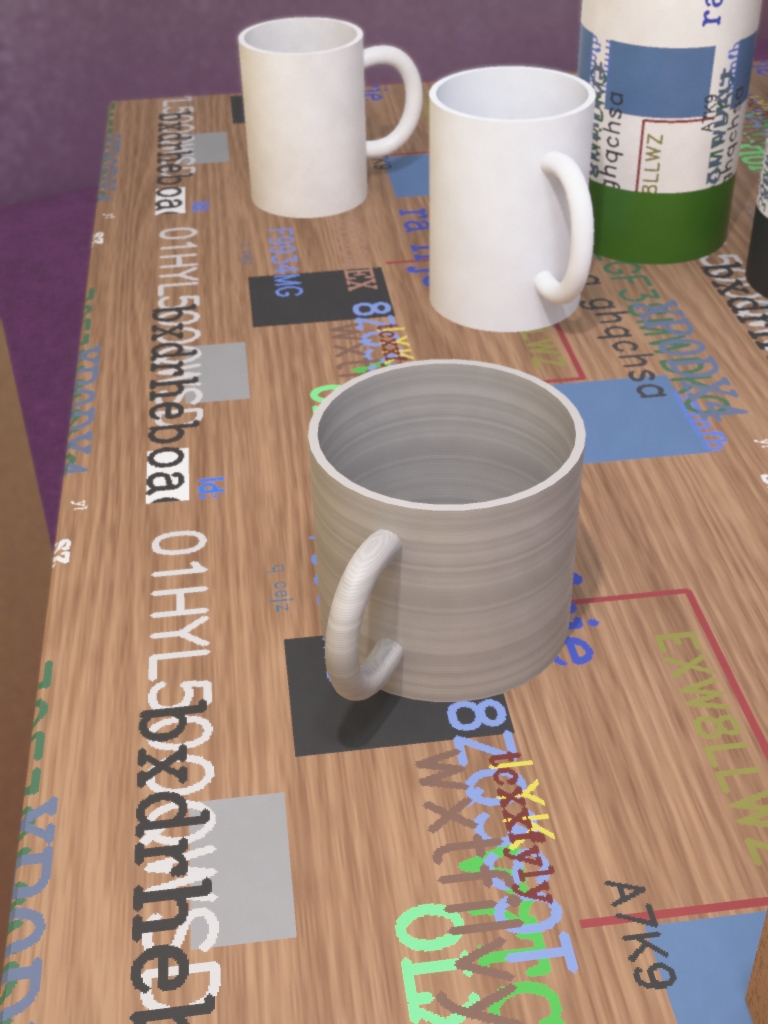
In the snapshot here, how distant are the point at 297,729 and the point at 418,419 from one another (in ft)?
0.393

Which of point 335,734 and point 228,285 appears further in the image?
point 228,285

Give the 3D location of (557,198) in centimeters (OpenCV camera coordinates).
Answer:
(8.0, -14.4, 59.7)

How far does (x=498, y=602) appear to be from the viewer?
0.408m

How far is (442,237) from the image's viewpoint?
0.622m

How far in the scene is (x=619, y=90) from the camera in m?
0.643

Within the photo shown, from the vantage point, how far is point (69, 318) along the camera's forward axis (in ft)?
8.544

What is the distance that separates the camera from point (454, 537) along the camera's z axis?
1.278 ft

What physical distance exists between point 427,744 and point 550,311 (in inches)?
11.20

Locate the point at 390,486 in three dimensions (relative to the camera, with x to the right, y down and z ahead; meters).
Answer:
(0.002, -0.009, 0.479)

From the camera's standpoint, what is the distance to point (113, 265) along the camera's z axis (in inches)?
27.58

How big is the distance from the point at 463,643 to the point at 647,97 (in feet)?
1.140

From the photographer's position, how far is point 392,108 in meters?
0.888

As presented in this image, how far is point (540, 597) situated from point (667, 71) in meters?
0.331

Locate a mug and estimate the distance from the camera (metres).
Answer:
[510,196], 0.591 metres

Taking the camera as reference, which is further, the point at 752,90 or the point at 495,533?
the point at 752,90

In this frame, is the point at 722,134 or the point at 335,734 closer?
the point at 335,734

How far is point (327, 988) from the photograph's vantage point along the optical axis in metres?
0.346
